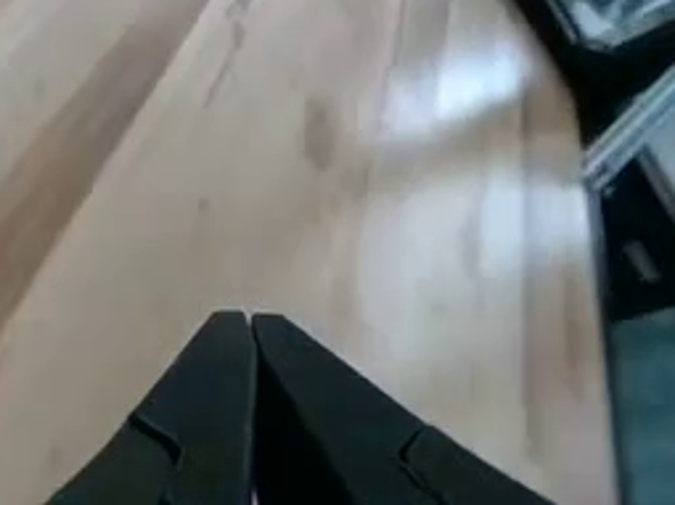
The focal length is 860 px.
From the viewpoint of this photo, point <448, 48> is 19 inches away.
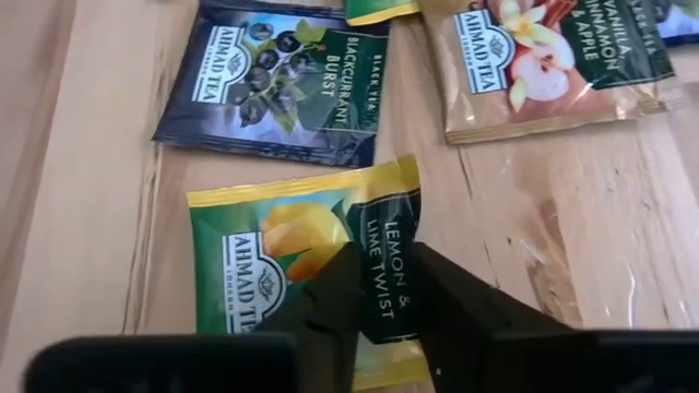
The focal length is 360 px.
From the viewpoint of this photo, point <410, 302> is 4 inches away.
